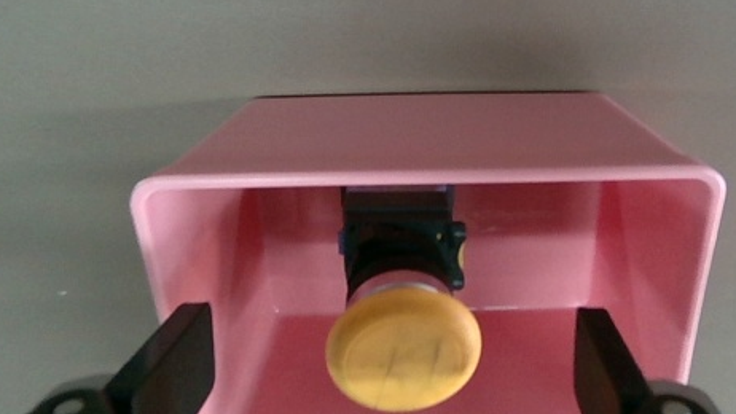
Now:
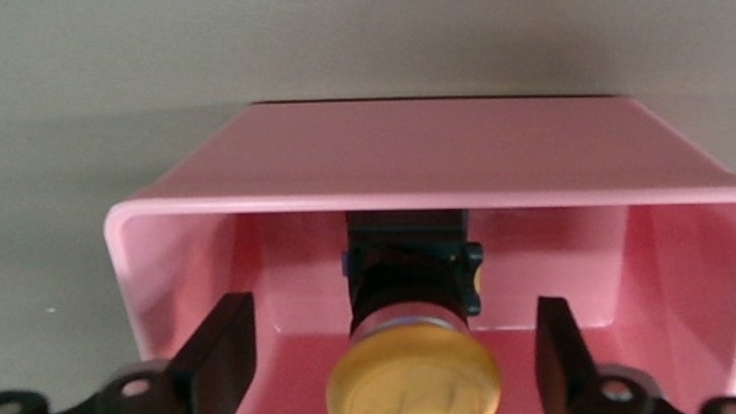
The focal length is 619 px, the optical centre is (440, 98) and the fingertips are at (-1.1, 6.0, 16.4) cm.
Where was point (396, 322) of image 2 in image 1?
[388, 286]
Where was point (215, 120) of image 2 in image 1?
[221, 113]
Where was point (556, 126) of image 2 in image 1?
[533, 116]
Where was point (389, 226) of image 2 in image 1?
[381, 207]
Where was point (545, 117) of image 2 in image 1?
[523, 108]
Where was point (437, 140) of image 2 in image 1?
[426, 128]
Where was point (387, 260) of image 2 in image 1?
[380, 235]
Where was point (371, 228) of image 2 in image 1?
[365, 209]
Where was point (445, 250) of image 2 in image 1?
[432, 229]
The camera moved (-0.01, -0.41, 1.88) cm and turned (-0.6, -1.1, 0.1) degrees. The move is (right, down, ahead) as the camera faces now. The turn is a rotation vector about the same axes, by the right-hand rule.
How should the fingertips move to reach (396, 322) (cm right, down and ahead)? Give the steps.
In image 1: (388, 286)
Lens distortion: small
Corrected for the turn = (388, 286) rotated by (0.6, 1.1, -0.1) degrees = (400, 279)
Parallax in y = 279 - 322 = -43 px
Pixels from centre = 279 - 98 = 181 px
Depth = (focal length × move down - pixels from centre × move ahead) / parallax = (619 × (-0.41) - 181 × 1.88) / (-43) = (-253.79 - 340.28) / (-43) = -594.07 / (-43) = 13.8 cm
Right of the camera = (x - centre x) × depth / focal length = (396 - 440) × 13.8 / 619 = -1.0 cm
Down from the camera = (y - centre y) × depth / focal length = (322 - 98) × 13.8 / 619 = 5.0 cm
Offset = (right, down, depth) - fingertips = (-1.0, 5.0, 13.8) - (-1.1, 6.0, 16.4) = (0.1, -1.0, -2.6) cm
Between the fingers? maybe
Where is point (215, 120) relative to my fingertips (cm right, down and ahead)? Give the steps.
In image 1: (221, 113)
Lens distortion: small
Corrected for the turn = (221, 113) rotated by (0.6, 1.1, -0.1) degrees = (234, 107)
Parallax in x = 234 - 215 = 19 px
Pixels from centre = 234 - 440 = -206 px
Depth = (focal length × move right - pixels from centre × move ahead) / parallax = (619 × (-0.01) - (-206) × 1.88) / 19 = (-6.19 - (-387.28)) / 19 = 381.09 / 19 = 20.1 cm
Right of the camera = (x - centre x) × depth / focal length = (215 - 440) × 20.1 / 619 = -7.3 cm
Down from the camera = (y - centre y) × depth / focal length = (120 - 98) × 20.1 / 619 = 0.7 cm
Offset = (right, down, depth) - fingertips = (-7.3, 0.7, 20.1) - (-1.1, 6.0, 16.4) = (-6.2, -5.3, 3.7) cm
Between the fingers? no
